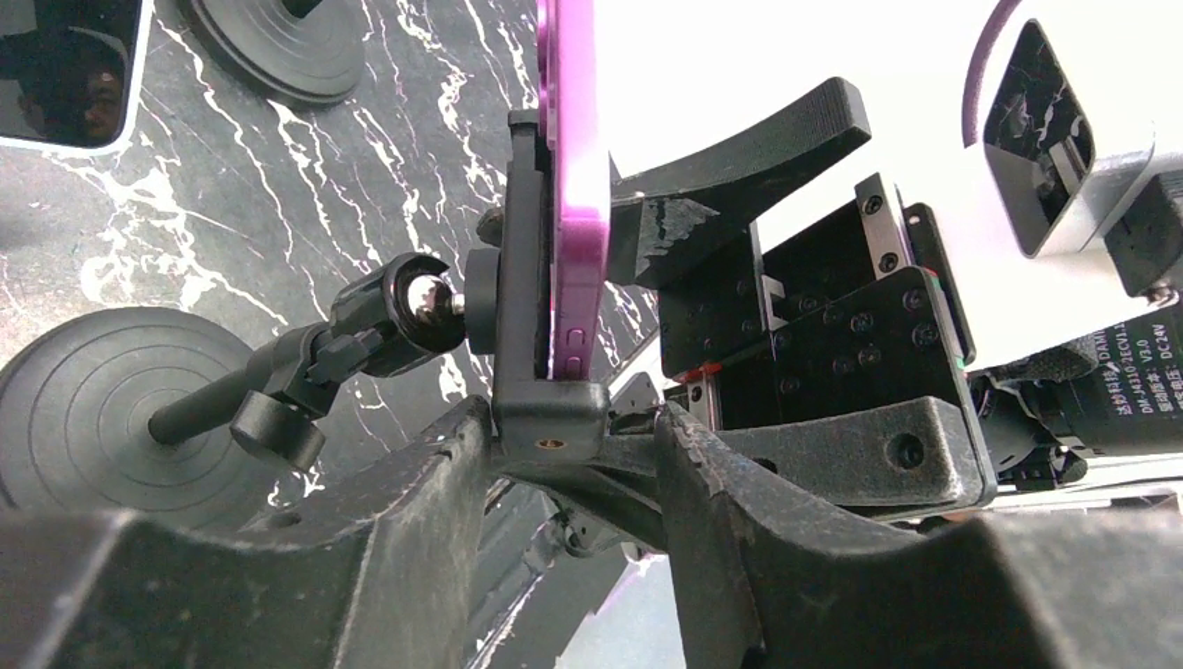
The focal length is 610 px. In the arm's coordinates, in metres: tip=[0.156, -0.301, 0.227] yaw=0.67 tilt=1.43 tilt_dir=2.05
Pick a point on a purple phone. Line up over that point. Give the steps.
Purple phone: at (568, 103)
Spot straight below the gripper: (194, 509)
Gap right in the image: about -0.053 m, ignoring height (the point only appears right of the landing spot because of the viewpoint)
Gap up in the image: about 0.032 m
Image right, in the arm's axes = (cos(yaw), sin(yaw)) = (cos(0.67), sin(0.67)) = (0.784, 0.621)
Image up, in the arm's axes = (-sin(yaw), cos(yaw)) = (-0.621, 0.784)
Move = gap right * image right + gap up * image up = -0.053 * (0.784, 0.621) + 0.032 * (-0.621, 0.784) = (-0.061, -0.008) m
New position = tip + move = (0.156, -0.301) + (-0.061, -0.008) = (0.095, -0.309) m
Distance to move = sqrt((-0.061)^2 + (-0.008)^2) = 0.062 m
Lined up before moving (within 0.02 m)? 0.062 >= 0.02, so no
